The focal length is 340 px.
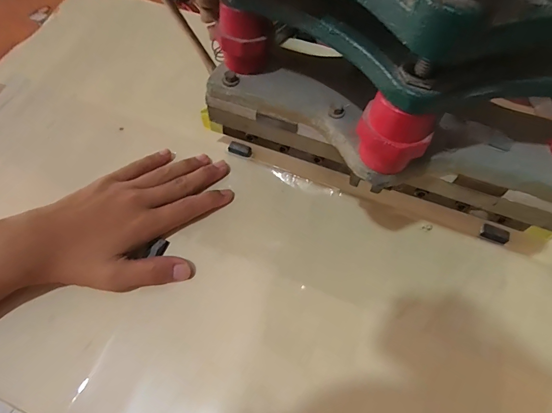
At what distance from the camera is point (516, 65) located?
153mm

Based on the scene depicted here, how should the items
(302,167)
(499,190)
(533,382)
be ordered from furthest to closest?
(302,167)
(533,382)
(499,190)

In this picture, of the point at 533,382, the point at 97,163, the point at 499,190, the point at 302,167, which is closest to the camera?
the point at 499,190

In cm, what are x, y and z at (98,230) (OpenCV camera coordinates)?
(-14.0, 1.9, 26.7)

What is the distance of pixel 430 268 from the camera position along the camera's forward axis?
30.0 centimetres

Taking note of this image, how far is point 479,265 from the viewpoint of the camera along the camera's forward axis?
30.2cm

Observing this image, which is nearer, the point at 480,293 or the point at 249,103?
the point at 249,103

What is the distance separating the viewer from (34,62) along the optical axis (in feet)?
1.396

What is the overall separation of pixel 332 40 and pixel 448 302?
0.747ft

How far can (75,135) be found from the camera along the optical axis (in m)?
0.382

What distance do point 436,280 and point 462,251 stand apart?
4.1 centimetres

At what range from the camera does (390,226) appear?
320mm

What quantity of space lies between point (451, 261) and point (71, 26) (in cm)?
54.3

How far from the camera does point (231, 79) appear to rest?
0.237 m

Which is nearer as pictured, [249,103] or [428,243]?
[249,103]

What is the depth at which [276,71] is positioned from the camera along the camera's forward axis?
0.825ft

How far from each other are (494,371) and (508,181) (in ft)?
0.494

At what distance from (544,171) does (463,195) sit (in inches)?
1.80

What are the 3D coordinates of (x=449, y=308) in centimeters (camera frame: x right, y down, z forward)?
(14.4, 8.5, 28.1)

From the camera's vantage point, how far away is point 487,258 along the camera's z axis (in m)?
0.306

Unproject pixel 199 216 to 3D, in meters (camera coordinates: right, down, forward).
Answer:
(-0.071, 0.009, 0.313)

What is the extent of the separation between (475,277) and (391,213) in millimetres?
90

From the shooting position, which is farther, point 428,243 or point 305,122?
point 428,243
